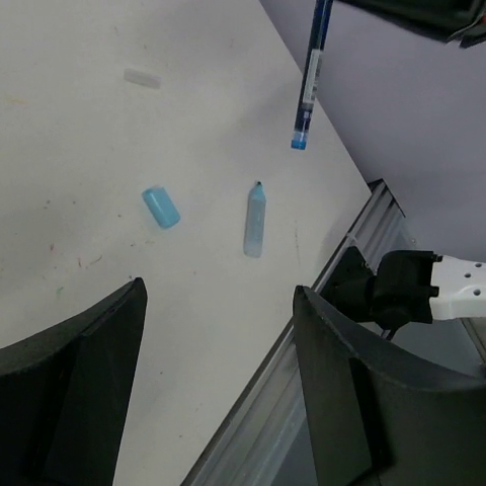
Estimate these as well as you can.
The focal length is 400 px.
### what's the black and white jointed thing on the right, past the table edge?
It looks like part of a robot arm.

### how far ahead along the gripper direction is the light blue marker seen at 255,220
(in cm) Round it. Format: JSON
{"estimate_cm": 27}

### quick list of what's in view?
White tabletop, dark blue pen, pale blue marker-like object, short blue cylinder, small whitish piece, gripper jaws, robot arm parts

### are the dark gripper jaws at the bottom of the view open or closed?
The jaws are open with nothing between them.

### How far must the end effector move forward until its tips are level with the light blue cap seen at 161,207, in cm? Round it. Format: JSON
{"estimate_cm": 21}

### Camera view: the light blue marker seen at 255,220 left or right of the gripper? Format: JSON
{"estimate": "right"}

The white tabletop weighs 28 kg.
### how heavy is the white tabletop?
The white tabletop weighs 28 kg.

